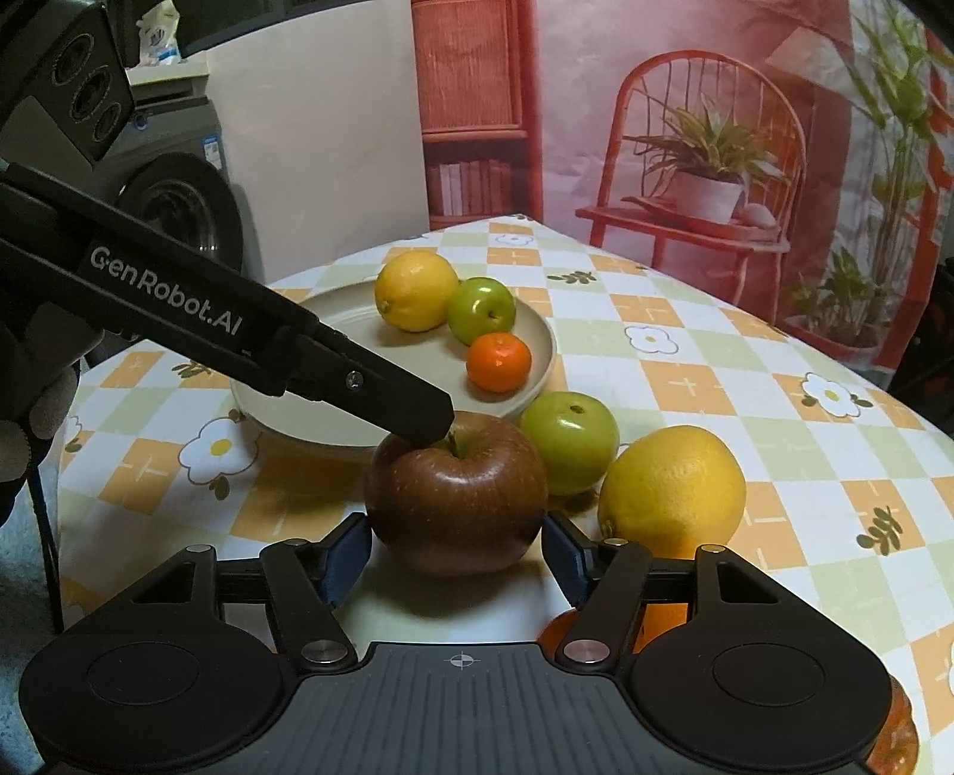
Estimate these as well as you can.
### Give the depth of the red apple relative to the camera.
The red apple sits about 12.0 centimetres away.

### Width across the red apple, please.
Maybe 5.5 centimetres.

